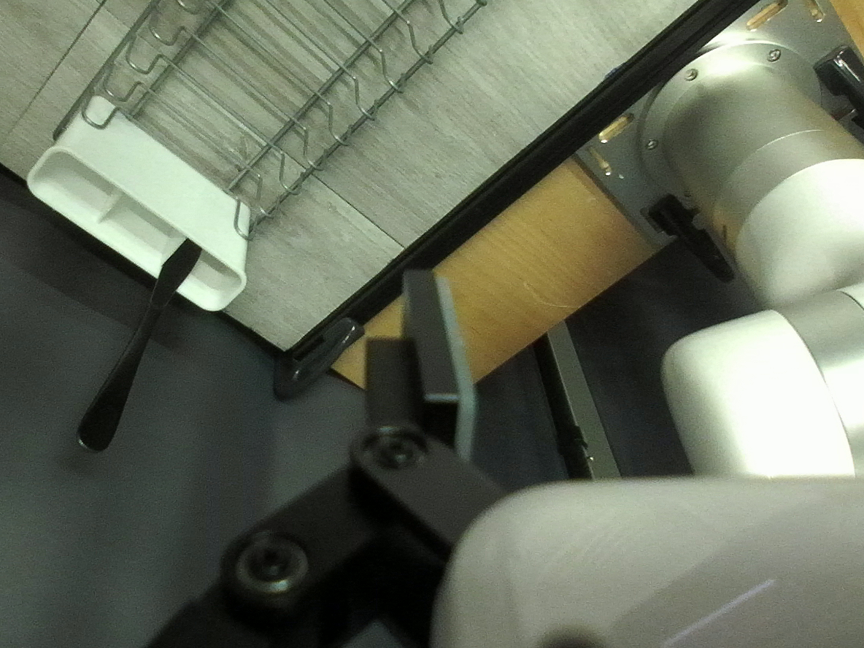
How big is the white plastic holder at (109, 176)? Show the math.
Real size ≈ 14.8 cm
Edge pixels: (57, 140), (244, 271)
Size in pixels = √((244 - 57)² + (271 - 140)²) = 228 px
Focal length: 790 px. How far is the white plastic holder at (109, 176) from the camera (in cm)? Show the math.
Depth = focal length × real size / size in pixels = 790 × 14.8 / 228 = 51.3 cm
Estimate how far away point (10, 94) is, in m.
0.577
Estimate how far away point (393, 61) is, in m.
0.560
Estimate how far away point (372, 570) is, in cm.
10.2
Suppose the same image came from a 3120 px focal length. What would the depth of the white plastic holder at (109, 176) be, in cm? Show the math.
Depth = focal length × real size / size in pixels = 3120 × 14.8 / 228 = 202.5 cm
